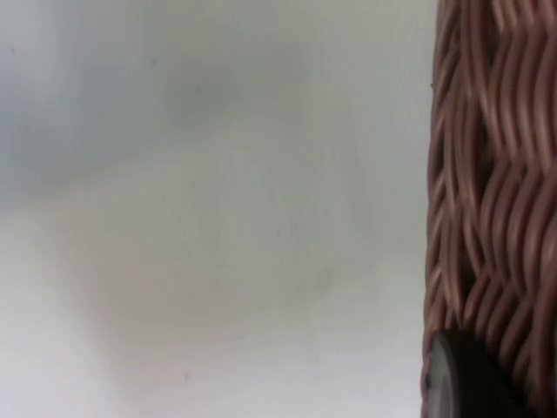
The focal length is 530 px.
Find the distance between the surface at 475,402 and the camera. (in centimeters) 8.4 centimeters.
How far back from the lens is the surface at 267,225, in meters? About 0.221 meters.
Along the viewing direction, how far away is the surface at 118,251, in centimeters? I'd say 19.9 centimeters.
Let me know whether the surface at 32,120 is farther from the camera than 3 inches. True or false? True.
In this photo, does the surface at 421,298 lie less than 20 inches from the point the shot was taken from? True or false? True.
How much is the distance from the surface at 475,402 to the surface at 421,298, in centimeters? About 18.1 centimeters.
